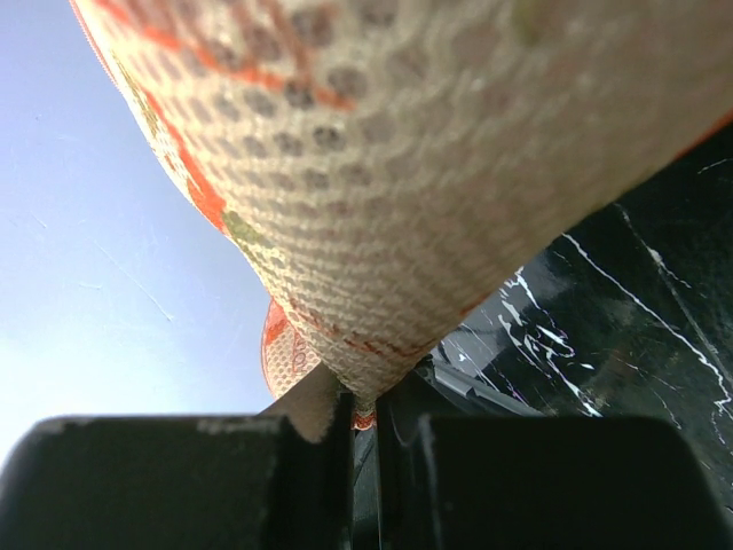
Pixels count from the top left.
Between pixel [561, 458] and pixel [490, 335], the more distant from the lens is pixel [490, 335].
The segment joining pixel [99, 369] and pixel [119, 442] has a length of 70.6 cm.
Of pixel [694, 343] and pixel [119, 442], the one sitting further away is pixel [694, 343].
